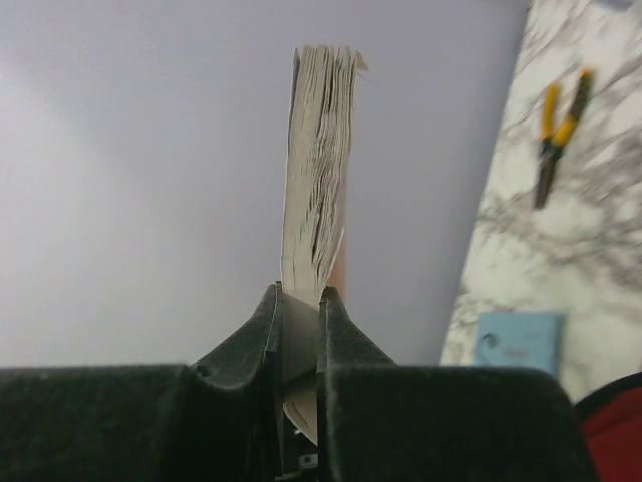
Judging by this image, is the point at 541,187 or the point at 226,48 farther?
the point at 226,48

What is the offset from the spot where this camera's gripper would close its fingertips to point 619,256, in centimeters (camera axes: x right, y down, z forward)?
(26.5, -0.8, 19.2)

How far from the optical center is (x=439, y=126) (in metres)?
0.665

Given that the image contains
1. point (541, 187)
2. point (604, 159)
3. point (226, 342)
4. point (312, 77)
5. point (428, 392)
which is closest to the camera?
point (428, 392)

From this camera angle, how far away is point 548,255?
1.436ft

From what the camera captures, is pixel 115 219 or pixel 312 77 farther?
pixel 115 219

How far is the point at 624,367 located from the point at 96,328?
28.07 inches

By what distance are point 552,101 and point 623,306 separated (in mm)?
274

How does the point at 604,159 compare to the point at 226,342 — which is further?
the point at 604,159

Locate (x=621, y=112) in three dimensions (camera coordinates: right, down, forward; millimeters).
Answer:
(288, -127, 377)

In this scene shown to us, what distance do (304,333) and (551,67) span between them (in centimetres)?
55.6

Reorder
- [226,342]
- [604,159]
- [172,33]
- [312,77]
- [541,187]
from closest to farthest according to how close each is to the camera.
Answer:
[226,342]
[312,77]
[604,159]
[541,187]
[172,33]

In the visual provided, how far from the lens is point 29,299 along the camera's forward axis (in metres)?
0.641

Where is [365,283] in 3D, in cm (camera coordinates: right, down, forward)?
(7.2, 6.9, 68.5)

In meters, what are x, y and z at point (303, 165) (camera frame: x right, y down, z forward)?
(-0.008, -0.030, 0.148)

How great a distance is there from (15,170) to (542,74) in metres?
0.799

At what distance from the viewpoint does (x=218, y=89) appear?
0.636m

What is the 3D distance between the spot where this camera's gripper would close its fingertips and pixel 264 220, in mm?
523

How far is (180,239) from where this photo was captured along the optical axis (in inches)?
25.60

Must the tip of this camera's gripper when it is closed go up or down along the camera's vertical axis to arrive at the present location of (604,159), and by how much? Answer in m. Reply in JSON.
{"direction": "up", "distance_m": 0.103}

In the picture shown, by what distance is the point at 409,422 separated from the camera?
3.0cm

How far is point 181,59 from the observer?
627 mm

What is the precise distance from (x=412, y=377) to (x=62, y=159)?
0.739 m

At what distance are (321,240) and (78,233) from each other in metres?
0.634

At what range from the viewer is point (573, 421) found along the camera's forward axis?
0.098 feet

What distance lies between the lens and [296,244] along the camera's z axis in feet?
0.466

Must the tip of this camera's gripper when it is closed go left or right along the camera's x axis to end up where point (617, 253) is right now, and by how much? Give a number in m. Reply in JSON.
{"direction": "right", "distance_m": 0.266}
